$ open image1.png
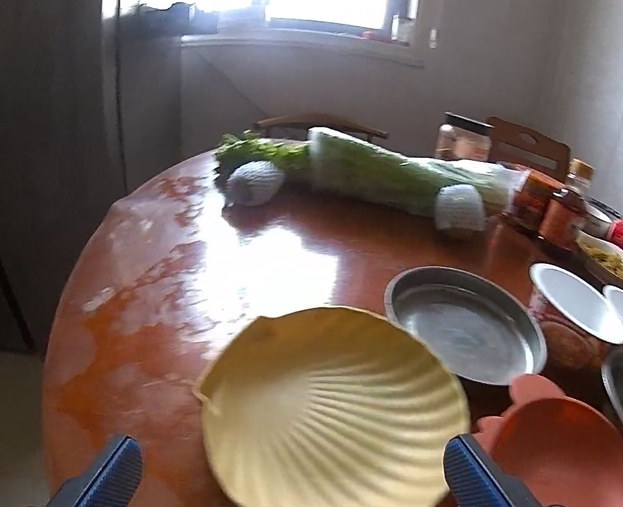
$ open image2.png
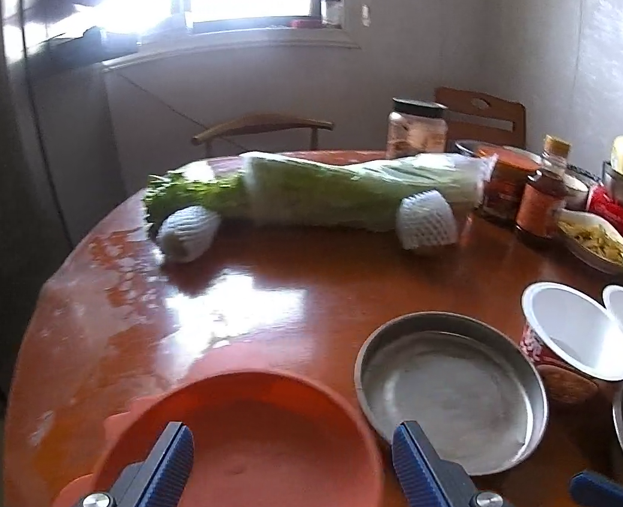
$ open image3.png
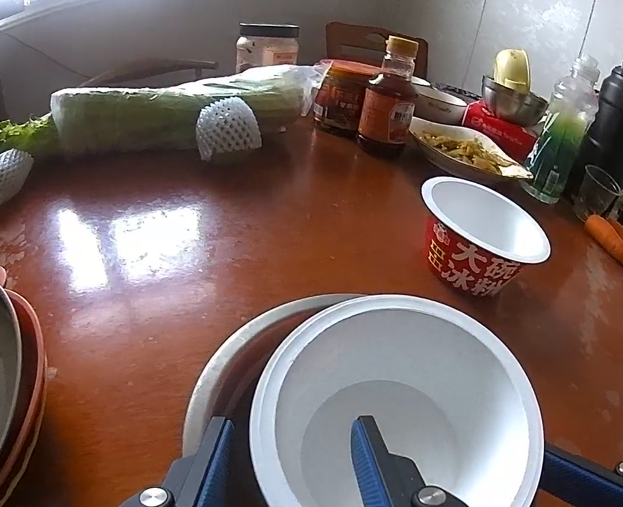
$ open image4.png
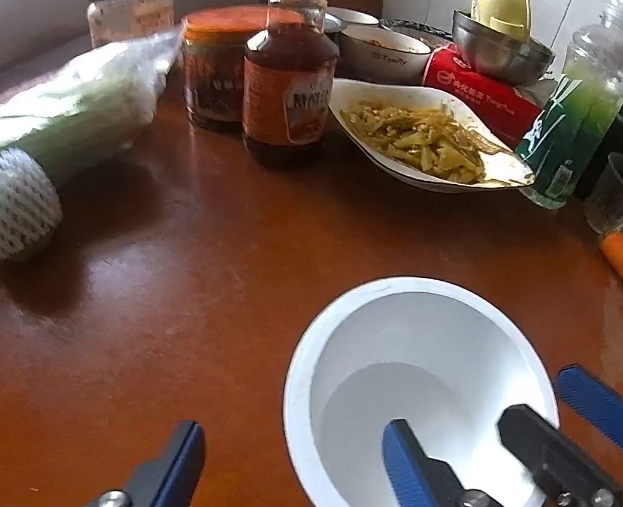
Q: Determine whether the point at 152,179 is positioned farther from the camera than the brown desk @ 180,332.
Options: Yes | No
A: Yes
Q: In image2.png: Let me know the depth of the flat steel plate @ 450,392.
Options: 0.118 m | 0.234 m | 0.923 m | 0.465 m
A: 0.234 m
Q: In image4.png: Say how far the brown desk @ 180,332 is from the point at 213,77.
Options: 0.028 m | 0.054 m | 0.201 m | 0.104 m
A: 0.201 m
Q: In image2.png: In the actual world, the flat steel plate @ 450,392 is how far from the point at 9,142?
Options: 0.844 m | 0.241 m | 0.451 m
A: 0.844 m
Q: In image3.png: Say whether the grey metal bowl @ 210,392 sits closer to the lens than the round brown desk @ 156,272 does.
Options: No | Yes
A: Yes
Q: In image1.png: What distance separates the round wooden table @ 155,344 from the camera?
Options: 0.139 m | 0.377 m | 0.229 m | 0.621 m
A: 0.229 m
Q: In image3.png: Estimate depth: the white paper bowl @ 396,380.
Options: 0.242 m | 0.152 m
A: 0.152 m
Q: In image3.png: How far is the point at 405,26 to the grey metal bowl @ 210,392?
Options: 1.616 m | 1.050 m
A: 1.616 m
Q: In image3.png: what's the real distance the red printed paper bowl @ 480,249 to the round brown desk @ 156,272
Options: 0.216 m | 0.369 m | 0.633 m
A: 0.216 m
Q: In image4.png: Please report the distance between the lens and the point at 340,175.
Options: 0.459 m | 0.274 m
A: 0.274 m
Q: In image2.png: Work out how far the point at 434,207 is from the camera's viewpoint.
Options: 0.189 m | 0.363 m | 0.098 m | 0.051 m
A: 0.363 m
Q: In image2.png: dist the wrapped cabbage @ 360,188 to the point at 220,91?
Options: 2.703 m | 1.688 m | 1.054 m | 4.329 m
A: 1.054 m
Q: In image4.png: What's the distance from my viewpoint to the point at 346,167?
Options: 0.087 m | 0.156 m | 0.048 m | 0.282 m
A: 0.282 m
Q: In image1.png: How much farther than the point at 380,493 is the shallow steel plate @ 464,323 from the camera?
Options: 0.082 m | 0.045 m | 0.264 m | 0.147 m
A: 0.147 m
